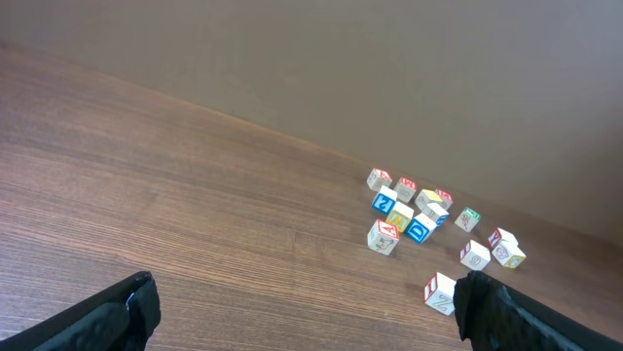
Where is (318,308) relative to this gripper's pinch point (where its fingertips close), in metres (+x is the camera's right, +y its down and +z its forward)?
(0.006, 0.094, 0.211)

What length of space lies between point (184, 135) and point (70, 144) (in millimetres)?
146

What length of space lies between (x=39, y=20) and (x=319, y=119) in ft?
1.60

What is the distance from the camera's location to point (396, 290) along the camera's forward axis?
0.37 m

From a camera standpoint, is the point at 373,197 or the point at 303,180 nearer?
the point at 303,180

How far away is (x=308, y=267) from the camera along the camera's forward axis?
34.7 centimetres

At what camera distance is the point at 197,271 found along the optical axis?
0.948 feet

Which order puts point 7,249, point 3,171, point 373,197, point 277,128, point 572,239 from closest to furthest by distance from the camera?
1. point 7,249
2. point 3,171
3. point 373,197
4. point 277,128
5. point 572,239

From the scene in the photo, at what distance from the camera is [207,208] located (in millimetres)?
364

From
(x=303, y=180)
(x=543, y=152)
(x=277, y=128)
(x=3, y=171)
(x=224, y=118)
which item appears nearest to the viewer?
(x=3, y=171)

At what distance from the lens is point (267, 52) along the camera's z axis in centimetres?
54.8

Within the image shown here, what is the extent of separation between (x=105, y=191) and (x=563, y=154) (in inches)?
33.45

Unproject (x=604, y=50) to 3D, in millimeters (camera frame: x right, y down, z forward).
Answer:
(533, -230, 572)

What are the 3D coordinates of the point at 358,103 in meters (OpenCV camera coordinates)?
(0.087, -0.138, 0.605)

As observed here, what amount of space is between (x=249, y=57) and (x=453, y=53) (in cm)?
36.2

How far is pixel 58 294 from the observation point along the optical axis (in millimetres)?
228

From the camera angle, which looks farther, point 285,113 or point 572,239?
point 572,239

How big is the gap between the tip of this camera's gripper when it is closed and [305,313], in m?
0.22

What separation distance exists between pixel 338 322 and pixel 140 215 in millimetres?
222

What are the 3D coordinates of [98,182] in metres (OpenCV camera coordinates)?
(-0.229, 0.007, 0.334)

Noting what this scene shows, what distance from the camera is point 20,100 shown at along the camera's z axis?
0.40m

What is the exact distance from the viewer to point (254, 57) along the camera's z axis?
1.810ft

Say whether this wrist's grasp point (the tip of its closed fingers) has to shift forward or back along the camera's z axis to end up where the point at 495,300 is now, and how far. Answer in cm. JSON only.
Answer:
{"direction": "back", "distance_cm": 1.7}

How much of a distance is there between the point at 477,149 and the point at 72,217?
0.69 meters

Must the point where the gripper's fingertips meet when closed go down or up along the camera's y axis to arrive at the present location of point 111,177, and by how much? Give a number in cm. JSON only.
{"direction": "up", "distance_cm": 3.2}

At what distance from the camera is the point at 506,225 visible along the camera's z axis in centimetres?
66.5

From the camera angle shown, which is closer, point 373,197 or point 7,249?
point 7,249
